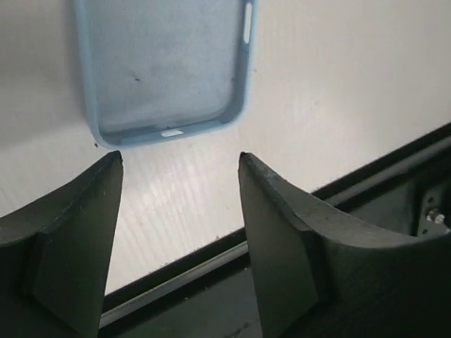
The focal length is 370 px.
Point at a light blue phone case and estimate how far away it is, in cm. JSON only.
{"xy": [161, 7], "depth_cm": 16.5}
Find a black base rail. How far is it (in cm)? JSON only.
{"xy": [408, 168], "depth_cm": 30.3}
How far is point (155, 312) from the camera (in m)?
0.245
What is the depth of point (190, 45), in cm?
17.8
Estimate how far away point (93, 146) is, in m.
0.180
